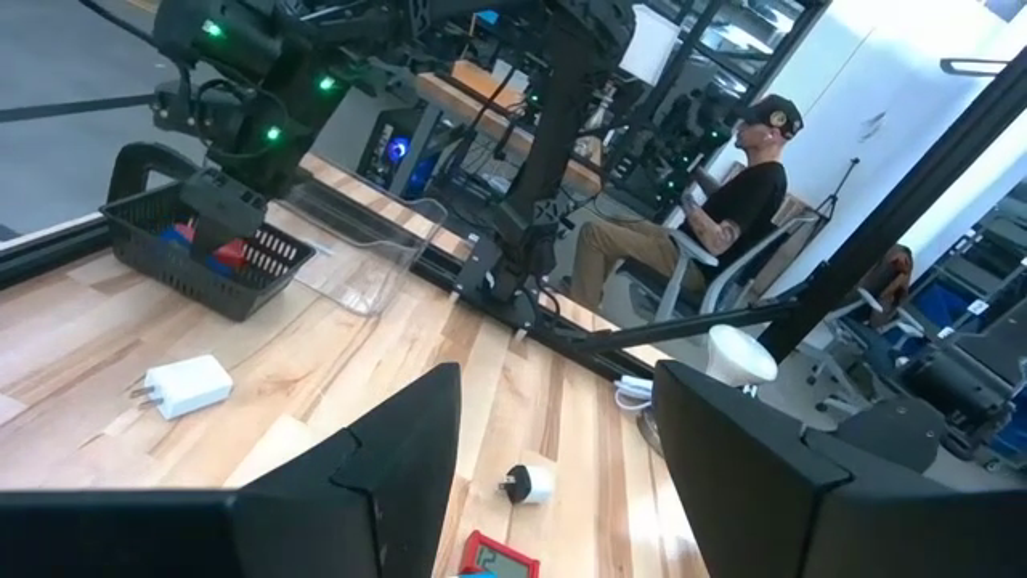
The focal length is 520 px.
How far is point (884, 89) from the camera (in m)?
3.801
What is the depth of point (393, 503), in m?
0.065
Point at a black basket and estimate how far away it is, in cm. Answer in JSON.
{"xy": [145, 214], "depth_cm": 49.3}
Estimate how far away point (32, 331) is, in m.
0.384
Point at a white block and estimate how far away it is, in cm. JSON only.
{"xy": [190, 384], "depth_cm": 38.8}
